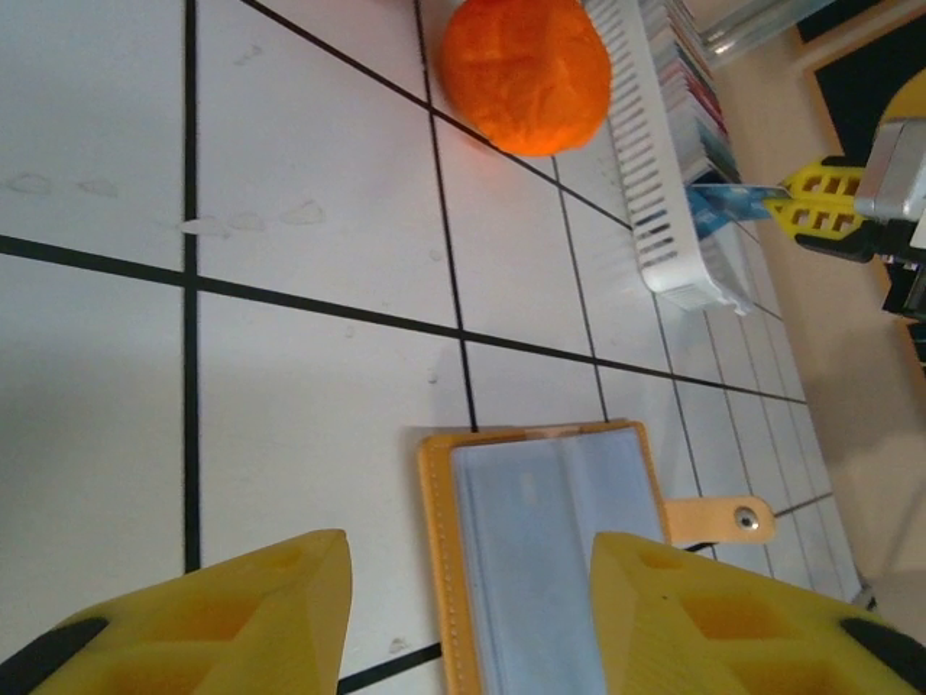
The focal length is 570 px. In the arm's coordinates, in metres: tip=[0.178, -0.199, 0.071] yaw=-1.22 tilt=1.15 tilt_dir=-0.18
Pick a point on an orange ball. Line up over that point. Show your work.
Orange ball: at (524, 73)
Going straight down, the gripper lands at: (260, 576)
Gap right in the image ≈ 0.055 m
Gap up in the image ≈ 0.182 m
Image right, in the arm's axes = (cos(yaw), sin(yaw)) = (cos(-1.22), sin(-1.22)) = (0.344, -0.939)
Image up, in the arm's axes = (-sin(yaw), cos(yaw)) = (0.939, 0.344)
Move = gap right × image right + gap up × image up = 0.055 × (0.344, -0.939) + 0.182 × (0.939, 0.344) = (0.190, 0.011) m
Target = tip + move = (0.178, -0.199) + (0.190, 0.011) = (0.368, -0.188) m
Length of the move = √(0.190² + 0.011²) = 0.190 m
Already lined up (within 0.02 m)? 0.190 ≥ 0.02, so no
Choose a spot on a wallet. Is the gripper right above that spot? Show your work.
Wallet: at (557, 579)
Going straight down, the gripper lands at: (260, 576)
Gap right in the image ≈ 0.105 m
Gap up in the image ≈ 0.004 m
Image right, in the arm's axes = (cos(yaw), sin(yaw)) = (cos(-1.22), sin(-1.22)) = (0.344, -0.939)
Image up, in the arm's axes = (-sin(yaw), cos(yaw)) = (0.939, 0.344)
Move = gap right × image right + gap up × image up = 0.105 × (0.344, -0.939) + 0.004 × (0.939, 0.344) = (0.040, -0.097) m
Target = tip + move = (0.178, -0.199) + (0.040, -0.097) = (0.218, -0.296) m
Length of the move = √(0.040² + (-0.097)²) = 0.105 m
Lined up (within 0.02 m)? 0.105 ≥ 0.02, so no
